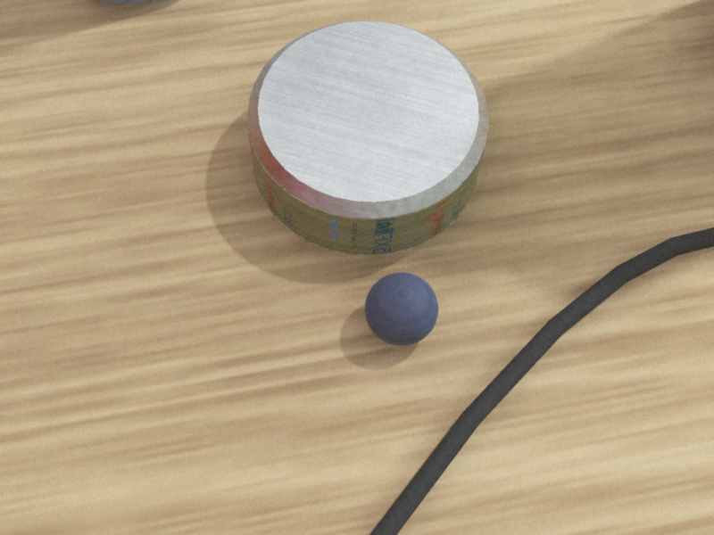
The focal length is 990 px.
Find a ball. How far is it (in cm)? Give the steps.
Location: (401, 308)
Endpoints: (401, 272), (401, 345)
Size in pixels = 345 - 272 = 73 px
True size: about 2.4 cm
Depth = focal length * true size / size in pixels = 990 * 2.4 / 73 = 32.5 cm
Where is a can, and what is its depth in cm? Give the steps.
Location: (367, 136)
Endpoints: (249, 138), (486, 138)
Size in pixels = 486 - 249 = 237 px
True size: about 8.2 cm
Depth = focal length * true size / size in pixels = 990 * 8.2 / 237 = 34.3 cm
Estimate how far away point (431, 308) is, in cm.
32.6
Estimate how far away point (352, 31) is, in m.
0.360
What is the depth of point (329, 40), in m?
0.357
